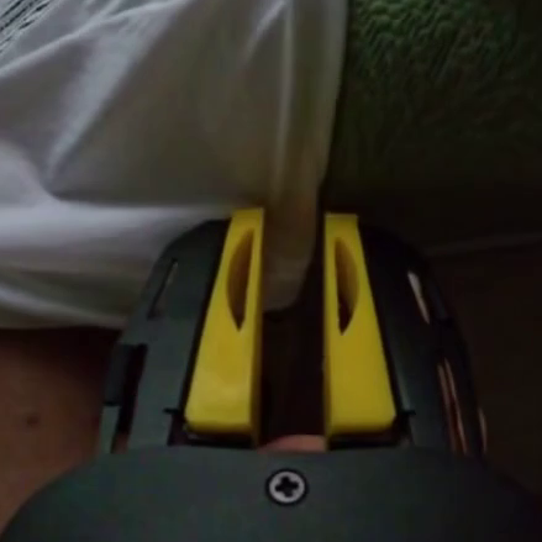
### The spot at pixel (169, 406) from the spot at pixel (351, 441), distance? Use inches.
Straight line: 1.4 in.

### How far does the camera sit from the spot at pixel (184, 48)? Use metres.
Roughly 0.131 m from the viewpoint.

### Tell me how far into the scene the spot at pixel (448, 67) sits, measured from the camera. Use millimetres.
It's about 122 mm away.

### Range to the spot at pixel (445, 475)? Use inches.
The camera is 1.9 in from the spot at pixel (445, 475).

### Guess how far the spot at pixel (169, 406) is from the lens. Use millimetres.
Its depth is about 66 mm.

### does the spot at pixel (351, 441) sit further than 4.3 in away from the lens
no

